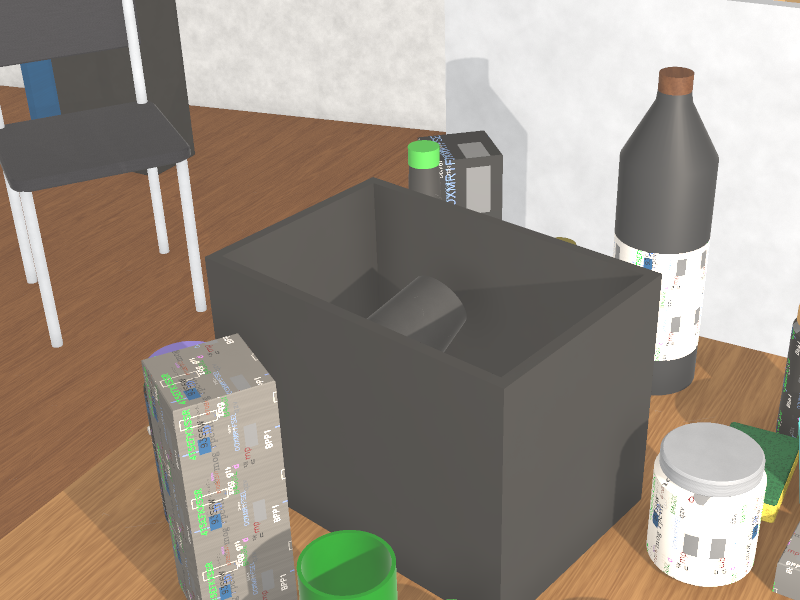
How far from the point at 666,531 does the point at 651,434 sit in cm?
19.3

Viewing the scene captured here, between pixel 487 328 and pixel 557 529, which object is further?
pixel 487 328

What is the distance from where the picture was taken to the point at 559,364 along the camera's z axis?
2.618 feet

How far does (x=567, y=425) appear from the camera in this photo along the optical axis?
83.7 cm

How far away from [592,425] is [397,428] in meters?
0.15

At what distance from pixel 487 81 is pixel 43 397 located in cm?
166.3

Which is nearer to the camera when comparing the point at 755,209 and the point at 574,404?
the point at 574,404

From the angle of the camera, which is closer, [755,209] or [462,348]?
[462,348]

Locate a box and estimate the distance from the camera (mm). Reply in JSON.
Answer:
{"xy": [222, 471], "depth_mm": 794}

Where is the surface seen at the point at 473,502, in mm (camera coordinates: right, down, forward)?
(52, 144, 819)

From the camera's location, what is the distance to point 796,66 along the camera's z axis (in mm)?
1267

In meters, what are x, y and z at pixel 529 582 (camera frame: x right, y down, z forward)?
(0.098, 0.214, 0.871)

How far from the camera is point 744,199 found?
1.37 meters

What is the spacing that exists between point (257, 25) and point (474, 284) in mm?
3376

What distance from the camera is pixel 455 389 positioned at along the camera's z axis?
2.569 ft

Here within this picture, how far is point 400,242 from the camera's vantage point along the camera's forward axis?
3.443ft

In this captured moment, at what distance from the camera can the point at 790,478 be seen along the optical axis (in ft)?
3.27

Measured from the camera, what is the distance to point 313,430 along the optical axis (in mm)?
920

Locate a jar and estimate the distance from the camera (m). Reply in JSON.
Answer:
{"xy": [706, 504], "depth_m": 0.849}
